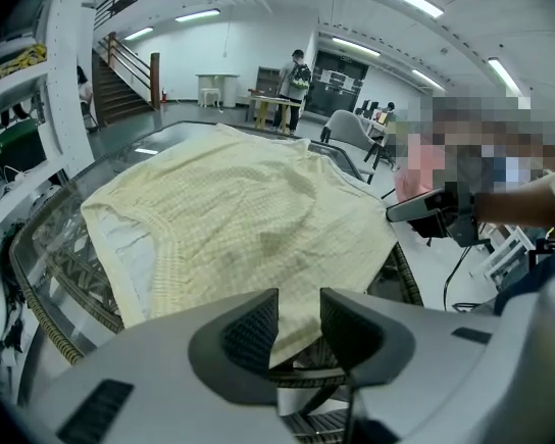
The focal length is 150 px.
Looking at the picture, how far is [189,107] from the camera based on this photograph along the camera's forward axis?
2834 mm

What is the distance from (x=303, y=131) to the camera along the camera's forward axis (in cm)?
339.9

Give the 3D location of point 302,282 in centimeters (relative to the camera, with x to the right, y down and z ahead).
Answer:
(2.1, 5.3, 12.8)

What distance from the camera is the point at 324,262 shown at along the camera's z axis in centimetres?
14.6

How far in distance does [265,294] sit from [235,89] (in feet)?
13.490

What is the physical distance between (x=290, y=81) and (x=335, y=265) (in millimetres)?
3447

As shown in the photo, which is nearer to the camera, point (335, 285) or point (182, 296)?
point (182, 296)

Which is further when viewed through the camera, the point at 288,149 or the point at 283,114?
the point at 283,114

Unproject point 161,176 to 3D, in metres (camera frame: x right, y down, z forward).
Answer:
(-0.174, -0.066, 0.200)

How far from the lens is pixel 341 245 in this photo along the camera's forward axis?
167mm

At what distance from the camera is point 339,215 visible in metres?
0.206

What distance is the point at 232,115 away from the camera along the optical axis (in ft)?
8.821

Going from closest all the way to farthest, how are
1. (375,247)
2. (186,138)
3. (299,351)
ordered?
(299,351) → (375,247) → (186,138)

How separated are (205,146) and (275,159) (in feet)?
0.524

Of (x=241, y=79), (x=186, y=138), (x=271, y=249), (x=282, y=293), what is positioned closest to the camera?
(x=282, y=293)

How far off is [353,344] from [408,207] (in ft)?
0.711

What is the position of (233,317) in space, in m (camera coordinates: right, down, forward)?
(-0.023, 0.049, 0.071)

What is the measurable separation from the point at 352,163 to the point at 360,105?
19.313 ft

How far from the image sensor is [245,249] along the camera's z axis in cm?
13.5

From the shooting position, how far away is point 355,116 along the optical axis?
1064mm

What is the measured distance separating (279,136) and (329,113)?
5717 mm

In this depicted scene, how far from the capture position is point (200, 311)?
74 millimetres

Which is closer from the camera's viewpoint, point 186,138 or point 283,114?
point 186,138
